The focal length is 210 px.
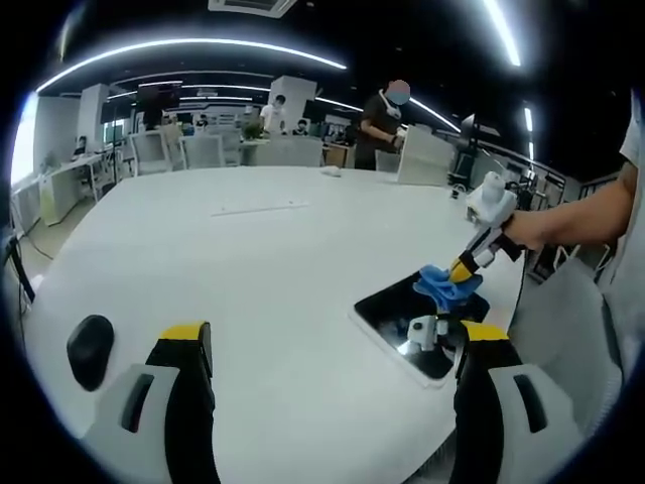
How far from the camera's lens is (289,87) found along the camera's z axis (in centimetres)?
370.2

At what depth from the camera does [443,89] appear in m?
3.279

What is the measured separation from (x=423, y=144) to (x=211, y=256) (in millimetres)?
1413

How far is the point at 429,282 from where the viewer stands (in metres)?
0.340

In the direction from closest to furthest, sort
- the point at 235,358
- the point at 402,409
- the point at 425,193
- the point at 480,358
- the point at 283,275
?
the point at 480,358
the point at 402,409
the point at 235,358
the point at 283,275
the point at 425,193

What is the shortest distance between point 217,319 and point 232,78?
574.6 cm

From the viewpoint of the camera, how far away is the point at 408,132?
1105 mm

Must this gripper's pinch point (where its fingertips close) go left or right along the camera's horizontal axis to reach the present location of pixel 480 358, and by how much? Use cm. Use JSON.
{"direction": "right", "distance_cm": 6.4}

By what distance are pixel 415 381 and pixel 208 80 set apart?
19.542ft

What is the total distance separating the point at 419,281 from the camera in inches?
14.28

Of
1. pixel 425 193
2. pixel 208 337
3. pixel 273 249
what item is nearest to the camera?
pixel 208 337

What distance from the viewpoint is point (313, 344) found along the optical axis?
22.7 centimetres

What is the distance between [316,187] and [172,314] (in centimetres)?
81.0

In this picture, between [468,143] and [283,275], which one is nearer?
[283,275]

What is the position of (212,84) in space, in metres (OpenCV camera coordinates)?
(-2.870, -3.733, 3.543)

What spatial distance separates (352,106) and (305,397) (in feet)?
18.128

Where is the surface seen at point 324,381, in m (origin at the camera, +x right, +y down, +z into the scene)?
(-0.007, 0.147, 0.184)

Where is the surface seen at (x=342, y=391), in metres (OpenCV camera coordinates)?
(0.011, 0.155, 0.176)

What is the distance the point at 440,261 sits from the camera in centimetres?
47.2

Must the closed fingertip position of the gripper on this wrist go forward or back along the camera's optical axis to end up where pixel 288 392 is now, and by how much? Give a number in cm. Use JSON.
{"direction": "forward", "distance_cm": 4.1}

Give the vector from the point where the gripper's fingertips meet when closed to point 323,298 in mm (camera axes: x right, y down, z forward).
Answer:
(-9, 37, 179)

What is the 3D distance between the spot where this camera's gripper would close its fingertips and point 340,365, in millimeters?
121

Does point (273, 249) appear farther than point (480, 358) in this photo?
Yes

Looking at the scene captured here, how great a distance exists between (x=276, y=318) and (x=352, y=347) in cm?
10.1

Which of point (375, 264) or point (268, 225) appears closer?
point (375, 264)

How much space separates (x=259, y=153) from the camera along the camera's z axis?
7.816 ft

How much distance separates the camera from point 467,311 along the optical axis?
306 mm
